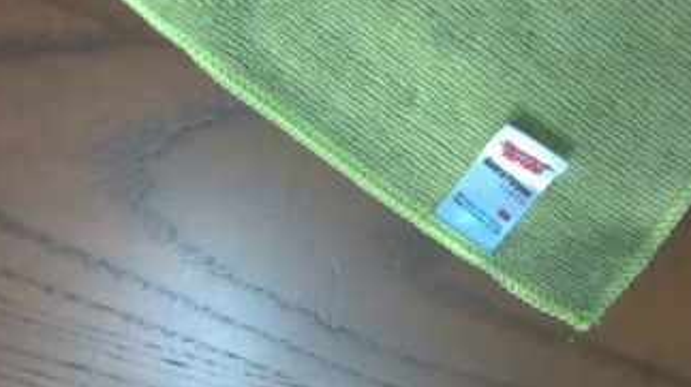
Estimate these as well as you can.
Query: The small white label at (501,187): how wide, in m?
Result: 0.021
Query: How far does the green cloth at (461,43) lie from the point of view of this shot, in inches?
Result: 7.8
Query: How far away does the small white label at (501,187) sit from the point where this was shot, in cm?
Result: 20.5
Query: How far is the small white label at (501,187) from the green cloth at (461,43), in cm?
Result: 4.3
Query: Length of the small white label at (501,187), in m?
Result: 0.035
